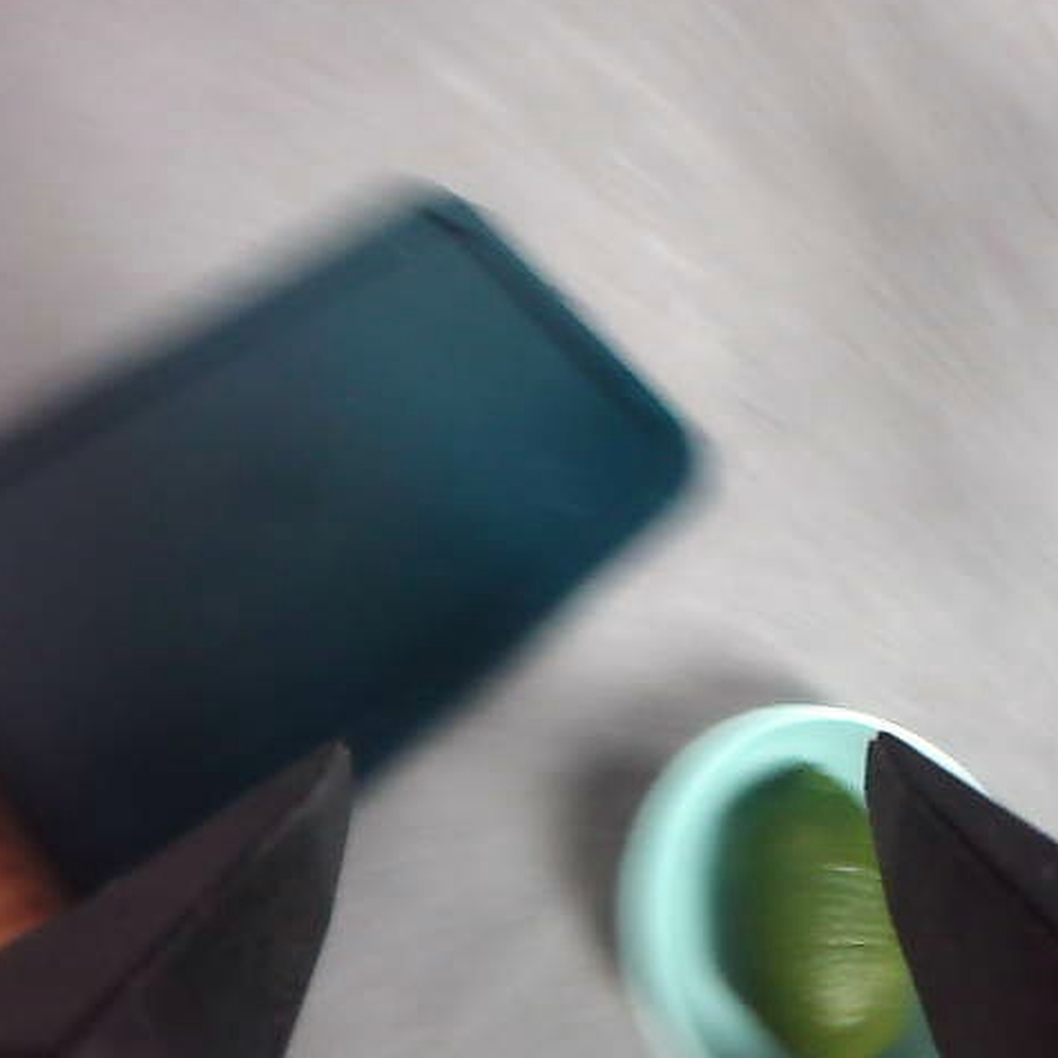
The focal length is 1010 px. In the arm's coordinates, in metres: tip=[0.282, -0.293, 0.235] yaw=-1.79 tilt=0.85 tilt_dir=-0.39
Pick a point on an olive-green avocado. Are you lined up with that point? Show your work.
Olive-green avocado: at (820, 911)
Spot straight below the gripper: (491, 932)
Offset right in the picture ~ 0.089 m
Offset up in the picture ~ 0.002 m
Picture right, in the arm's axes = (cos(yaw), sin(yaw)) = (cos(-1.79), sin(-1.79)) = (-0.217, -0.976)
Picture up, in the arm's axes = (-sin(yaw), cos(yaw)) = (0.976, -0.217)
Move = offset right * picture right + offset up * picture up = 0.089 * (-0.217, -0.976) + 0.002 * (0.976, -0.217) = (-0.017, -0.087) m
Goal = tip + move = (0.282, -0.293) + (-0.017, -0.087) = (0.265, -0.380) m
Distance to move = sqrt((-0.017)**2 + (-0.087)**2) = 0.089 m
Lined up (within 0.02 m)? 0.089 >= 0.02, so no
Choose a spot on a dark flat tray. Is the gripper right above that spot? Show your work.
Dark flat tray: at (264, 547)
Spot straight below the gripper: (491, 932)
Offset right in the picture ~ -0.080 m
Offset up in the picture ~ 0.113 m
Picture right, in the arm's axes = (cos(yaw), sin(yaw)) = (cos(-1.79), sin(-1.79)) = (-0.217, -0.976)
Picture up, in the arm's axes = (-sin(yaw), cos(yaw)) = (0.976, -0.217)
Move = offset right * picture right + offset up * picture up = -0.080 * (-0.217, -0.976) + 0.113 * (0.976, -0.217) = (0.128, 0.054) m
Goal = tip + move = (0.282, -0.293) + (0.128, 0.054) = (0.410, -0.239) m
Distance to move = sqrt(0.128**2 + 0.054**2) = 0.139 m
Lined up (within 0.02 m)? 0.139 >= 0.02, so no
